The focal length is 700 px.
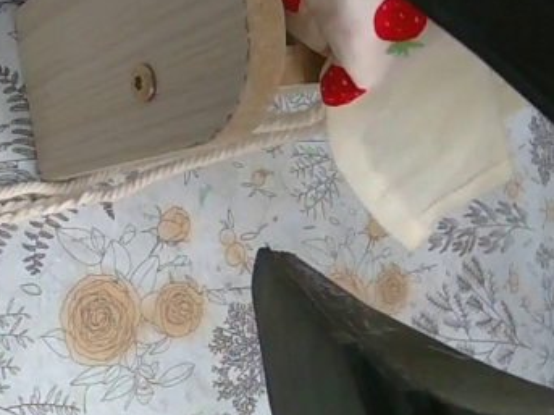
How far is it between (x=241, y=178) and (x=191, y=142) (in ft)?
0.528

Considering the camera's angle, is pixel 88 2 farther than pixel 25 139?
No

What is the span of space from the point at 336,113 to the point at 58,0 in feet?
0.372

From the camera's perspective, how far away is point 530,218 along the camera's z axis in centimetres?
52.3

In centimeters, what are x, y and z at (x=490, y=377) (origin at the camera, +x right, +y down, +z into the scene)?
(2.4, 2.0, 8.9)

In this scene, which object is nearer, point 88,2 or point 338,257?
point 88,2

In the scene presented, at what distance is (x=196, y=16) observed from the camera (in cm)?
18.8

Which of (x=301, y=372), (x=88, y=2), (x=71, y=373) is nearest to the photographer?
(x=301, y=372)

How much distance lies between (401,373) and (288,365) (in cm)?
4.1

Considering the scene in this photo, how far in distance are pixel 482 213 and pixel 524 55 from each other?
31.0cm

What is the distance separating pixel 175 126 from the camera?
0.203m

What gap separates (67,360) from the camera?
0.291 metres

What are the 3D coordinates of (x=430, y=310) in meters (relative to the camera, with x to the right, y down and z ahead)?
(0.089, 0.062, 0.448)

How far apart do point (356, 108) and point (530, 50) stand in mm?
52

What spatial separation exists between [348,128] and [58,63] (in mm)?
113

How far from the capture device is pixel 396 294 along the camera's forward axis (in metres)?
0.429

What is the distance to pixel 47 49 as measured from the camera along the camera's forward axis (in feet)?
0.854

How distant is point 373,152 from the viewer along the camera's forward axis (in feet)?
0.781

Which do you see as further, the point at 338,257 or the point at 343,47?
the point at 338,257

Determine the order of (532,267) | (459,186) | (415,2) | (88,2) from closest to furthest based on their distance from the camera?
(415,2), (88,2), (459,186), (532,267)

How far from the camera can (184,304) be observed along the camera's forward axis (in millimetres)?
332

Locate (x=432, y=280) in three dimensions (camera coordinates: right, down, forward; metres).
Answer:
(0.090, 0.044, 0.451)

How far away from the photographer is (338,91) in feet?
0.694
